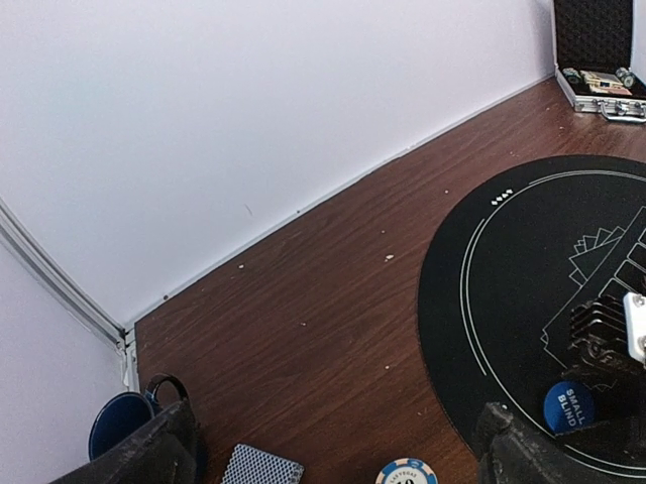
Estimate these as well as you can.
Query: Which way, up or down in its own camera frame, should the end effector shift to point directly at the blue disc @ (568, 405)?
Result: down
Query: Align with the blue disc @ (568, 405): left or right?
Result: right
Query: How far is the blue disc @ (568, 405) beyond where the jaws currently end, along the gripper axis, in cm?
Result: 7.5 cm
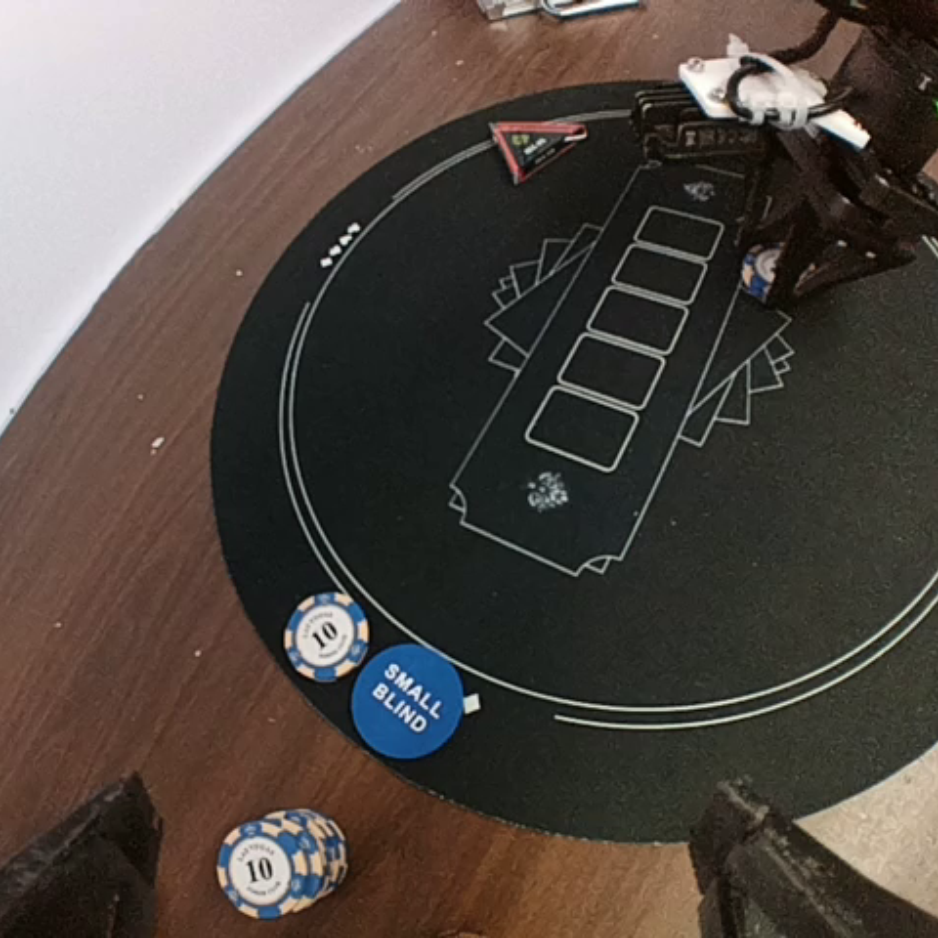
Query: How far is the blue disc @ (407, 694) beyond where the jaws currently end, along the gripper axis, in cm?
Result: 14.3 cm
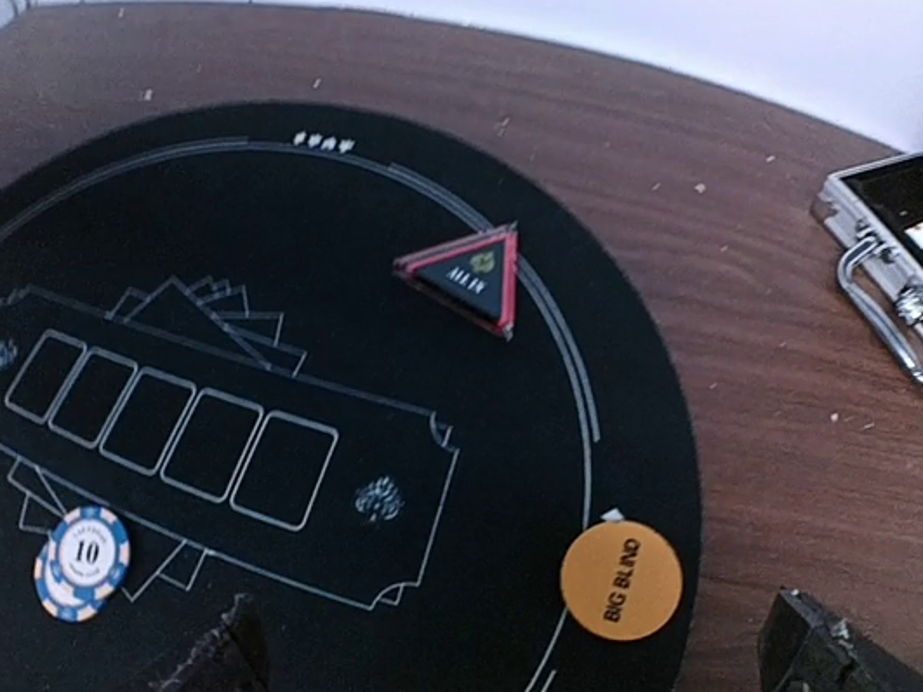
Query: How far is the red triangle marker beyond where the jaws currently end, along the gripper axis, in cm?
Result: 21.1 cm
